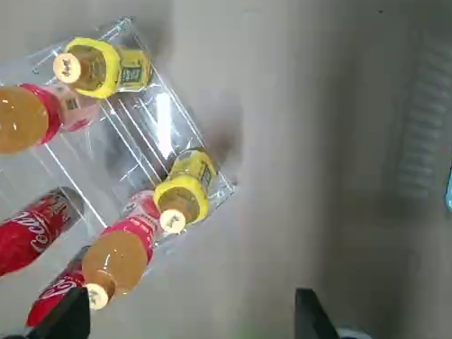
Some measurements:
> Ignoring left-right and up-down, how far ahead of the fingers along the tool axis is the bottle tray at (153, 121) (centimeters)? Return JSON.
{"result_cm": 42.9}
> With depth held fixed, what translation aligns the gripper with the bottle tray at (153, 121) (centimeters)? Return JSON. Use signs: + is right and up.
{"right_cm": -9.7, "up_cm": 9.3}
